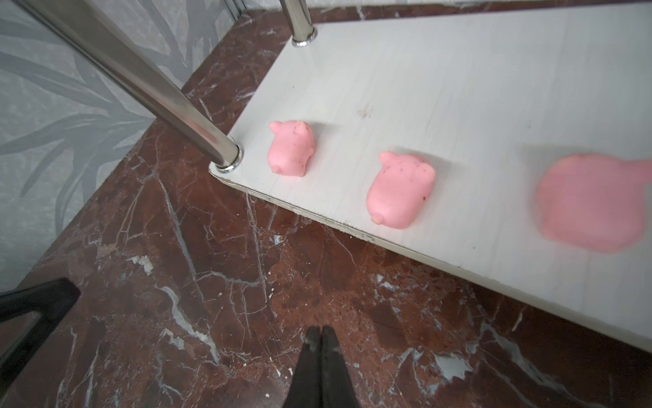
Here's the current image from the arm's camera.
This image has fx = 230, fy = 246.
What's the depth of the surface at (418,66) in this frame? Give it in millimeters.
189
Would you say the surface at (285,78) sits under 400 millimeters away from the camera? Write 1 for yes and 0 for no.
1
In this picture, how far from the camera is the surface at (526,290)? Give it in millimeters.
111
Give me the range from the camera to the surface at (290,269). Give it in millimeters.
226
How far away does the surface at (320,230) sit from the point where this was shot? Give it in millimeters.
232
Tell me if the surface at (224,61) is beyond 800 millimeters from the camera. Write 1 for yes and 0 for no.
0
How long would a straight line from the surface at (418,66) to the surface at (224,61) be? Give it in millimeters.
392
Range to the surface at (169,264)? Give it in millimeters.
279
